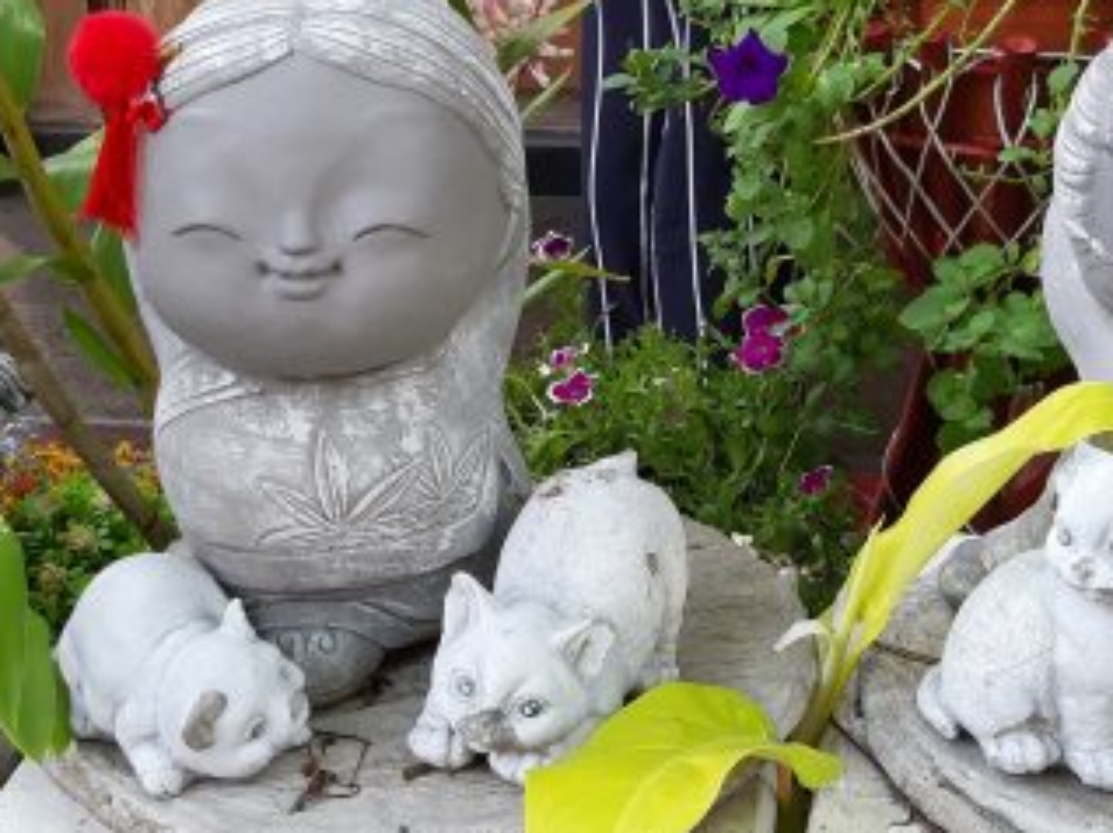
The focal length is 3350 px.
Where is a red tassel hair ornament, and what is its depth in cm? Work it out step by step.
Position in the image: (124, 106)
Edges: (117, 12), (117, 232)
Span in pixels = 232 - 12 = 220 px
Real span: about 11.2 cm
Depth = focal length * real span / span in pixels = 3350 * 11.2 / 220 = 170.5 cm
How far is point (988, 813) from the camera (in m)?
1.693
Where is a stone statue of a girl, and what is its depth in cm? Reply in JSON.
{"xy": [334, 295], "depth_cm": 169.2}
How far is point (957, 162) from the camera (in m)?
2.275
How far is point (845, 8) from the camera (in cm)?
224.7
